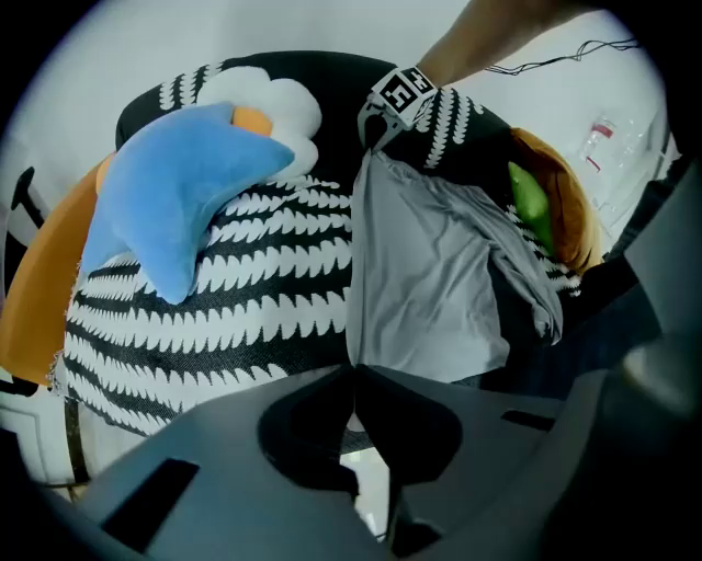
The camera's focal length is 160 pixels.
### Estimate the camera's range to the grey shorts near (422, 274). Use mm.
Looks like 211 millimeters.

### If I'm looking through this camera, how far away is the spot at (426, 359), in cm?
Its depth is about 15.4 centimeters.

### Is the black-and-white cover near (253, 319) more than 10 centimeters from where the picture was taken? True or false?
true

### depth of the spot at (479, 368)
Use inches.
6.1 inches.

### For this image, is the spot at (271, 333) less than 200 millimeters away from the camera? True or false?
true

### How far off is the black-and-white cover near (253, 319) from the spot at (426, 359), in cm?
That's roughly 17.6 centimeters.

